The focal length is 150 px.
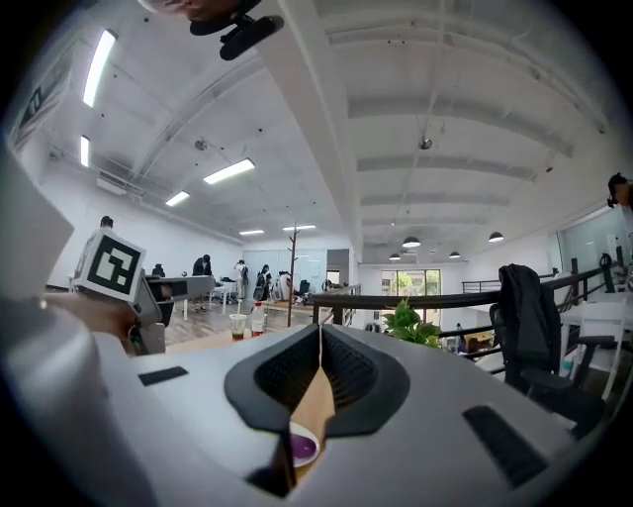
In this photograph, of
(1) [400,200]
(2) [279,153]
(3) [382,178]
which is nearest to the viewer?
(2) [279,153]

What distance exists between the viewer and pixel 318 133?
0.931m

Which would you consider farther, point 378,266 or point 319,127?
point 378,266

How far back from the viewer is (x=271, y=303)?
6.434ft

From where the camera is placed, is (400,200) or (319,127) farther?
(400,200)

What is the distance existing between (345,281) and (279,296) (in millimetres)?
3903

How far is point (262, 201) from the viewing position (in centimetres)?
479.9

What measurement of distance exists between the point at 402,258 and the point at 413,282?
1.229 meters

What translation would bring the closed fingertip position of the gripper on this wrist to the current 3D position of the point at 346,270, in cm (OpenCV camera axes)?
(105.3, 68.0, 560.8)

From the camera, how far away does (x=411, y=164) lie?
2808 mm

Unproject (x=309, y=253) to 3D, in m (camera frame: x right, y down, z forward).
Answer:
(-0.425, 0.043, 5.950)

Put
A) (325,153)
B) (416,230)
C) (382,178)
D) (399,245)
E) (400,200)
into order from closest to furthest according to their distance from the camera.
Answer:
1. (325,153)
2. (382,178)
3. (400,200)
4. (416,230)
5. (399,245)

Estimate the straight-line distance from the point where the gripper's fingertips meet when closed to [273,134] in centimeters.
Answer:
327.3

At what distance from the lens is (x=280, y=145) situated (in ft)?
8.501

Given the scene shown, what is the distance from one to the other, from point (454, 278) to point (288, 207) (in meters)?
8.071

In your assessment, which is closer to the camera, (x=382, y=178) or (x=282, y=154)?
(x=282, y=154)

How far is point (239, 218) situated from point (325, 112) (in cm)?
636.3

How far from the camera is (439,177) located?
9.705ft

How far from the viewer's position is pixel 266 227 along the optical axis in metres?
6.486

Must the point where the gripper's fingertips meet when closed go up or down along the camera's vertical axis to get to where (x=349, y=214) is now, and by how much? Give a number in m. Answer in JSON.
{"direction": "up", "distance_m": 0.662}

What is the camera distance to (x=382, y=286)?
6.354m

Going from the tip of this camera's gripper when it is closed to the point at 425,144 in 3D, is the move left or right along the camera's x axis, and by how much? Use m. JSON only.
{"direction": "right", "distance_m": 1.391}

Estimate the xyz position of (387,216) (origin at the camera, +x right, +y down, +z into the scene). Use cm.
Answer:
(242.7, -128.0, 503.9)

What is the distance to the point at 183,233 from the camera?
4461mm

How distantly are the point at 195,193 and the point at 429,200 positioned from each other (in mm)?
7563

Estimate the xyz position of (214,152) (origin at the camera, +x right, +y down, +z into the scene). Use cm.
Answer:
(-234.6, -222.1, 254.8)

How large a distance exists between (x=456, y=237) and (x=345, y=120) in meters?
7.114
